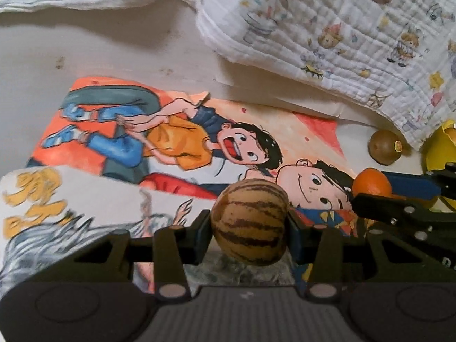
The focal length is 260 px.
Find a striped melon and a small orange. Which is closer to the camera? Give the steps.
Striped melon: at (248, 214), depth ≈ 13.3 cm
Small orange: at (371, 182), depth ≈ 18.1 cm
Depths: 13.3 < 18.1
Answer: striped melon
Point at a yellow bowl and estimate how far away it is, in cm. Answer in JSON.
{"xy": [442, 150], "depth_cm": 35.5}
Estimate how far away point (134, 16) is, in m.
0.239
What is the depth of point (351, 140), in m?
0.398
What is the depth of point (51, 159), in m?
0.179
